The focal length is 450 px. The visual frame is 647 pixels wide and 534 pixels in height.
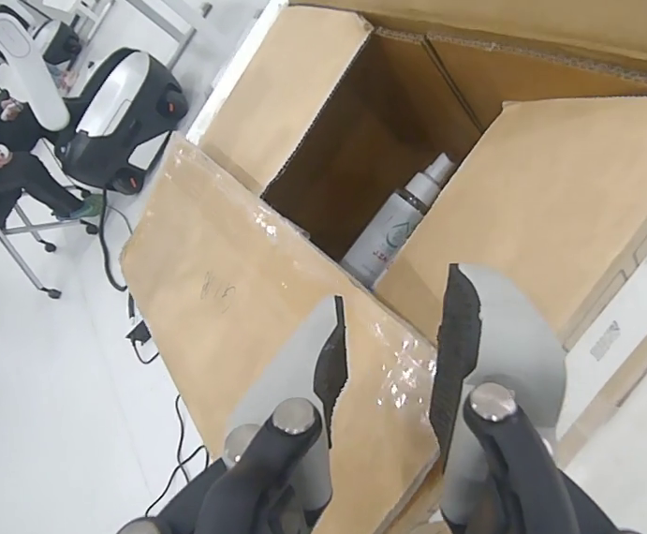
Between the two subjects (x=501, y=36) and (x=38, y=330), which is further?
(x=38, y=330)

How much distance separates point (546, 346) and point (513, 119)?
0.16 m

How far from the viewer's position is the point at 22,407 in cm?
229.8

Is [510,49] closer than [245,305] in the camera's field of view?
Yes

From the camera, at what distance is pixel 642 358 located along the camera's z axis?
0.693ft

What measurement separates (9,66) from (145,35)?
1.22m

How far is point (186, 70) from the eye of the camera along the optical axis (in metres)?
2.47

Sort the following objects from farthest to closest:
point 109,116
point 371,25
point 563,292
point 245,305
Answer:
point 109,116 > point 371,25 > point 245,305 > point 563,292

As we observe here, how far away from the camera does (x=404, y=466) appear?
0.15m

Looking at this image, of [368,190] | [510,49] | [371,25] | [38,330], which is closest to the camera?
[510,49]

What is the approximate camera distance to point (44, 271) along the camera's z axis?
2.71m

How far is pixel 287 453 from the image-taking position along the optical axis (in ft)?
0.26

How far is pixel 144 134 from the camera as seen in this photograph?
216.6cm

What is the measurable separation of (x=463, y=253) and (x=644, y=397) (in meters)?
0.16

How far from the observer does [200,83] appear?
90.40 inches

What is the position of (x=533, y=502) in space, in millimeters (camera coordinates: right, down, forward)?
(32, 37, 63)

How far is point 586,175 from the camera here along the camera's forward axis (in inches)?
6.02

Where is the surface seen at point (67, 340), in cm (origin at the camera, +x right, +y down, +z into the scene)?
(-118.7, 34.7, 221.5)

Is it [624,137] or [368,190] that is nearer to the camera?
[624,137]

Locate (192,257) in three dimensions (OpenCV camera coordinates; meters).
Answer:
(-0.080, -0.005, 0.283)

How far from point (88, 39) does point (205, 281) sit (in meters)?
4.61

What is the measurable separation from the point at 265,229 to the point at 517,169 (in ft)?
0.41

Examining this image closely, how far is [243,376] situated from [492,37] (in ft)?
0.63
